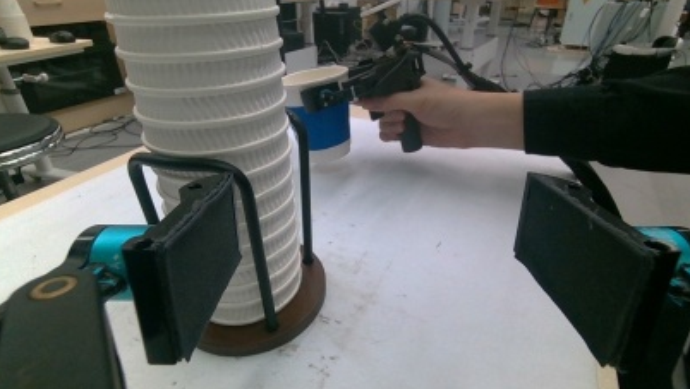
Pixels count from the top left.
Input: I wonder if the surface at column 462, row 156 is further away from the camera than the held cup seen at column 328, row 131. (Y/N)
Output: Y
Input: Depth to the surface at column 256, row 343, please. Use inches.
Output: 8.9 inches
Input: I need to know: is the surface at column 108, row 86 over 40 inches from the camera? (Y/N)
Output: Y
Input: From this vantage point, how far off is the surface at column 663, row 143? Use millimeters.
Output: 325 millimeters
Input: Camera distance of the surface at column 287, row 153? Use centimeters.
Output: 20.8 centimeters
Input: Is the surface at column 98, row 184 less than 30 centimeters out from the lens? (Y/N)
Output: N
